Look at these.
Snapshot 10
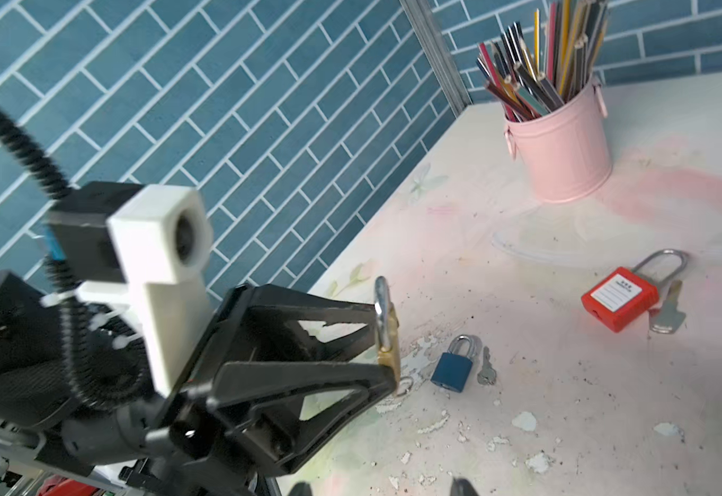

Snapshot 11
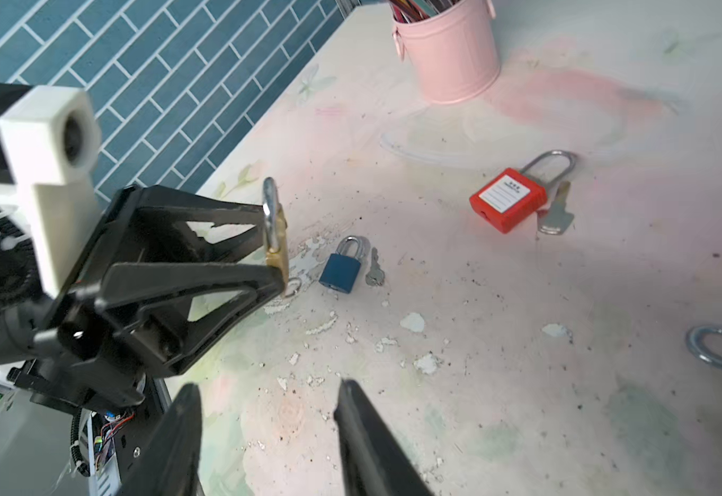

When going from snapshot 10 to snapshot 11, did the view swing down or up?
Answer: Down.
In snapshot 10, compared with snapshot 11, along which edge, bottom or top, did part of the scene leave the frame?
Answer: Bottom.
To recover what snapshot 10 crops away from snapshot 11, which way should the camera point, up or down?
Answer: Down.
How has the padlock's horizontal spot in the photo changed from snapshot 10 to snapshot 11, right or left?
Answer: Left.
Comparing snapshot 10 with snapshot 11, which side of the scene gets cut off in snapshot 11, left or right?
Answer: Left.
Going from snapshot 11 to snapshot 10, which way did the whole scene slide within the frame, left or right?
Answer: Right.
